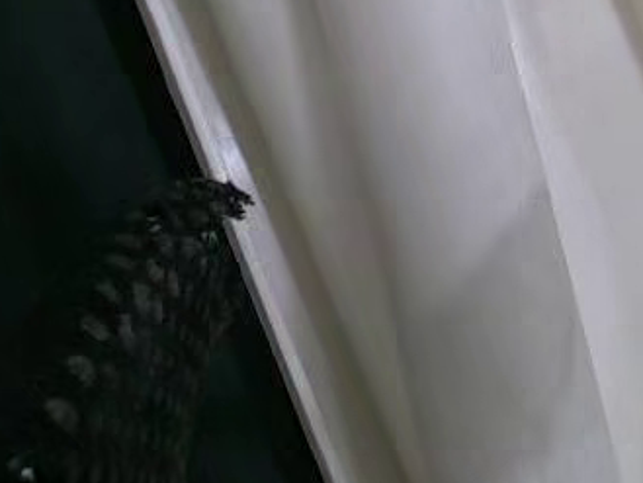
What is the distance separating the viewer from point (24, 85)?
0.15 meters

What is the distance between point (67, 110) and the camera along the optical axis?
157 millimetres

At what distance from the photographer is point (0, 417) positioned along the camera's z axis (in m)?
0.07

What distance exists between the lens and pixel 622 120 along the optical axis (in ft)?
0.50

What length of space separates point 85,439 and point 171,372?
16 mm

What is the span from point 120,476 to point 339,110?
0.07m

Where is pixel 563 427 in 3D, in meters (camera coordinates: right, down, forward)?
(0.036, 0.028, 0.119)

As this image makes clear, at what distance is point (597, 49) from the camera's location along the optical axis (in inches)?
5.94

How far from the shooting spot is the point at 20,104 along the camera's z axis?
15.5 cm

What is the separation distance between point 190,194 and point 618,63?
99mm

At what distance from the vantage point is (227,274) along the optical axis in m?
0.10

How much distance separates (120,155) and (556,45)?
3.46 inches

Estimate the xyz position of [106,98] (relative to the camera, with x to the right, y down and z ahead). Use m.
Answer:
(-0.042, -0.028, 0.158)

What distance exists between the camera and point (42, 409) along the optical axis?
6.5cm

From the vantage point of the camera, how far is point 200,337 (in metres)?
0.09

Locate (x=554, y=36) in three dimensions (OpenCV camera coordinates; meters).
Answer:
(0.045, -0.040, 0.148)
